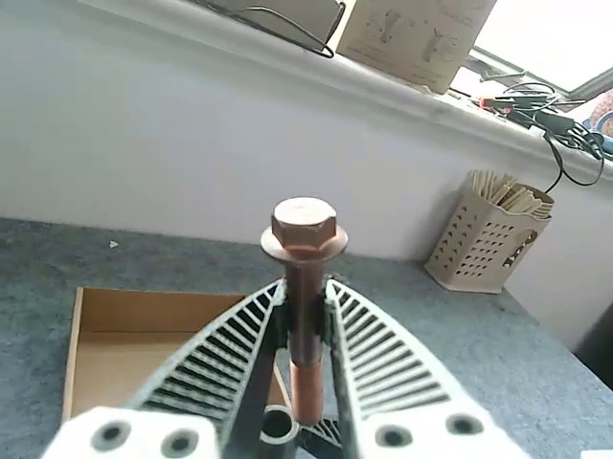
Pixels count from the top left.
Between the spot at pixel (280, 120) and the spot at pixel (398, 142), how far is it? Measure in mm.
173
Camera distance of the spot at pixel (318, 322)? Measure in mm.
120
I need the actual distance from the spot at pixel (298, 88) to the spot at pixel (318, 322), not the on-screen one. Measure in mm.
414
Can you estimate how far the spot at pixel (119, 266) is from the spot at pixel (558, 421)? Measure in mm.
532
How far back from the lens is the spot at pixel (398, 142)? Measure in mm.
581
